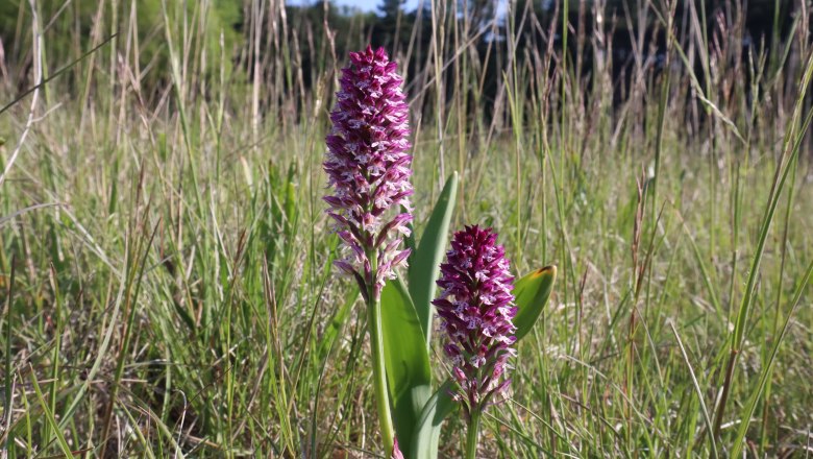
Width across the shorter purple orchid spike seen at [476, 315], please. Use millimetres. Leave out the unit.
28
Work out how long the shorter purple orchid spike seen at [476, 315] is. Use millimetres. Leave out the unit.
70
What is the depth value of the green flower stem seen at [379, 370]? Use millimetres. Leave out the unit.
414
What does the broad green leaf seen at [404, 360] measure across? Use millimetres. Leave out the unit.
18
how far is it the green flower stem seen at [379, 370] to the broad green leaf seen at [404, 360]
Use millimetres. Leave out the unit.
24
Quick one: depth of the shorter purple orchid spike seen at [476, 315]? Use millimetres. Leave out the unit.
403
